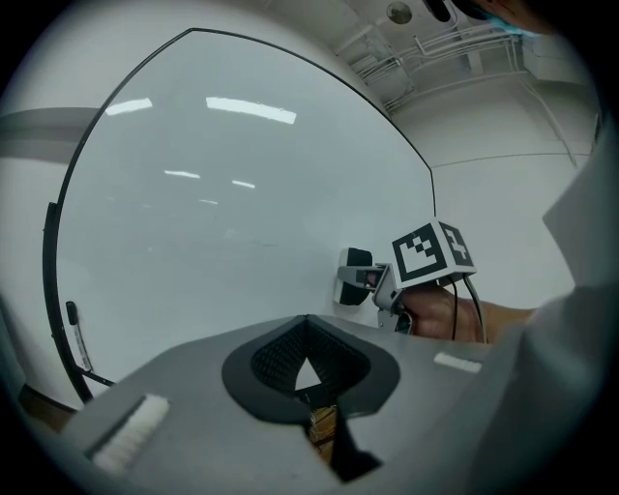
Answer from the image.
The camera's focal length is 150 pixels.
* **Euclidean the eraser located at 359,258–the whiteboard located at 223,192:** 262mm
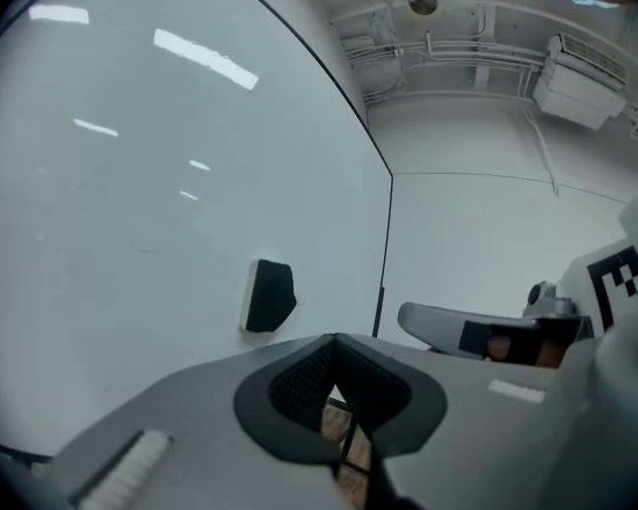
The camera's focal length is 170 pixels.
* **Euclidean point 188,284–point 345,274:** 378mm
